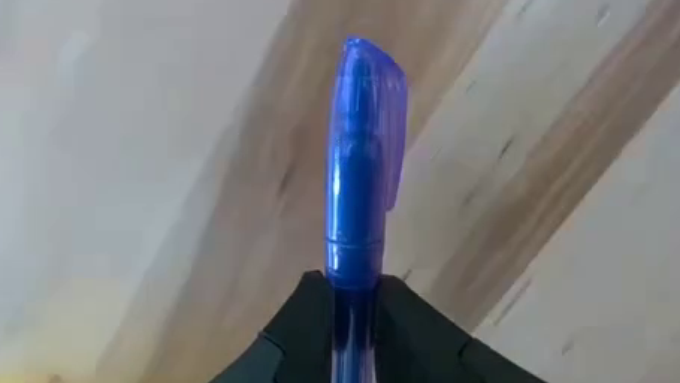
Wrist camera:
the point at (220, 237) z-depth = 13.8 cm
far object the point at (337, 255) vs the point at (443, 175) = The point at (443, 175)
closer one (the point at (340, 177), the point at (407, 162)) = The point at (340, 177)
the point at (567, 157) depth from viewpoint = 12.7 cm
